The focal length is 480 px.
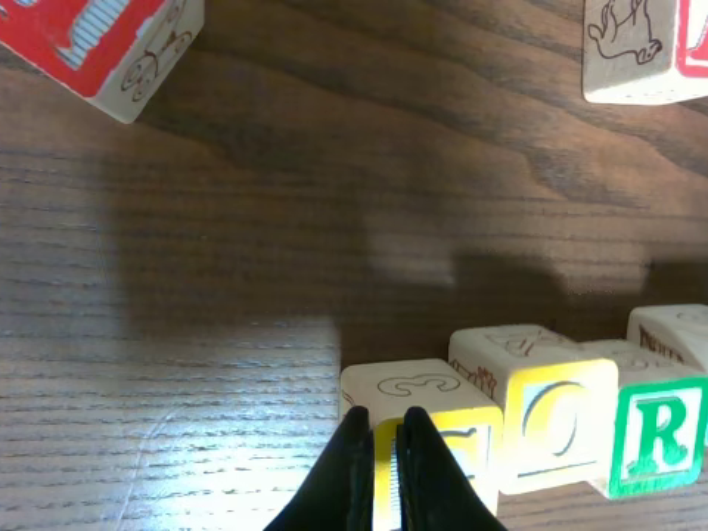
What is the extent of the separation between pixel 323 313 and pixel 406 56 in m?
0.07

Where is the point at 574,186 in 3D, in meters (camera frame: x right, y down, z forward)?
(0.062, -0.022, 0.132)

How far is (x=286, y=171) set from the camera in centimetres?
11.2

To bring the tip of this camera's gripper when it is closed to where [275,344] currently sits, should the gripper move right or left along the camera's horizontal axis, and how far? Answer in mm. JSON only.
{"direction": "left", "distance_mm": 24}

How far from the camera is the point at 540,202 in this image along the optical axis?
0.13m

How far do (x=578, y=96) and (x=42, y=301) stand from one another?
0.14 metres

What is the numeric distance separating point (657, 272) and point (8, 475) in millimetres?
179

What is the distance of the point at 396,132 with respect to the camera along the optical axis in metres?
0.12

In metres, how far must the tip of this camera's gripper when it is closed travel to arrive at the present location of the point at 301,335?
0.03

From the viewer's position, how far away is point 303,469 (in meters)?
0.12

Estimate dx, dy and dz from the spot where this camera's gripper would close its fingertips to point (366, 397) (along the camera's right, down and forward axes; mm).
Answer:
(-2, -5, 9)

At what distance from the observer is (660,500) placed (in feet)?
0.52

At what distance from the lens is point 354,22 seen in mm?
111

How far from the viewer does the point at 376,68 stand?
0.373 feet

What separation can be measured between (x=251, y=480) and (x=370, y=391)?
0.04 meters

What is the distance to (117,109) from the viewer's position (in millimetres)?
89

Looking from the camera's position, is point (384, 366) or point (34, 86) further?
point (384, 366)

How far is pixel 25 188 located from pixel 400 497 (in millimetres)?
97

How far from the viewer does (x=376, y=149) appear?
11.7cm

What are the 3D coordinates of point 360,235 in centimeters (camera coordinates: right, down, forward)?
(0.2, -0.7, 11.9)

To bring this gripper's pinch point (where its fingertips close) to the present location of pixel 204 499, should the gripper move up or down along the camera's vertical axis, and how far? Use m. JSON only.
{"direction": "down", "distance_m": 0.024}

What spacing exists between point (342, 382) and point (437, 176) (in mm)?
57

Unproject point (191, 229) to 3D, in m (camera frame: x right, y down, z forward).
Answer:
(-0.036, -0.008, 0.109)
